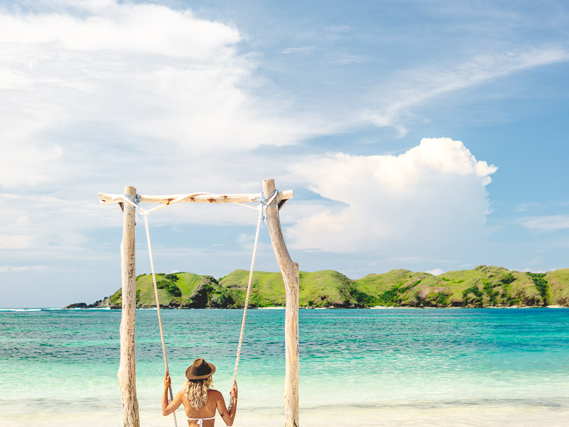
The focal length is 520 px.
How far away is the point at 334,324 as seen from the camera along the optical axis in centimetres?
5775

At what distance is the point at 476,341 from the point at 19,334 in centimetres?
3367

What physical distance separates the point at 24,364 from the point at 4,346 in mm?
10276

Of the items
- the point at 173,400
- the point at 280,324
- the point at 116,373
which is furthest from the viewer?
the point at 280,324

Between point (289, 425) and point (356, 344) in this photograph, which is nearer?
point (289, 425)

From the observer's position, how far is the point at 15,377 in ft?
52.7

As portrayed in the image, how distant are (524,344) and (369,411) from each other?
915 inches

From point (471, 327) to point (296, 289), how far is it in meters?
50.9

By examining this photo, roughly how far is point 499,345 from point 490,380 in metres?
15.7

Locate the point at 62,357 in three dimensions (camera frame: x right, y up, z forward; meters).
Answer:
(-9.68, -6.32, 22.60)

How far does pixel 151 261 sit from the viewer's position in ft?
18.9

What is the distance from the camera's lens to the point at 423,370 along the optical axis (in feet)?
58.9

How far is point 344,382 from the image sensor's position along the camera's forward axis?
14953 mm

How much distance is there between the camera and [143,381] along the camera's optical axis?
1539 cm

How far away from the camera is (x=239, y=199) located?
5208 mm

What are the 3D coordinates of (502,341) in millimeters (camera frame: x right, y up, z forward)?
(13692, -8125, 32769)

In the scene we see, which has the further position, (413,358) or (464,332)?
(464,332)

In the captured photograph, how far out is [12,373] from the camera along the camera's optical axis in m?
17.2

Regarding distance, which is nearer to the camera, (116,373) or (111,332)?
(116,373)

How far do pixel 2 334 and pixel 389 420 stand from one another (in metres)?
38.4

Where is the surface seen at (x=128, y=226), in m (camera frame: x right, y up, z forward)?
(-1.56, -0.14, 5.22)

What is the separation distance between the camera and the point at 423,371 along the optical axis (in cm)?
1777

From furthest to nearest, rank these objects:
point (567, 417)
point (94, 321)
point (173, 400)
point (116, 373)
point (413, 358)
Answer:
point (94, 321) → point (413, 358) → point (116, 373) → point (567, 417) → point (173, 400)
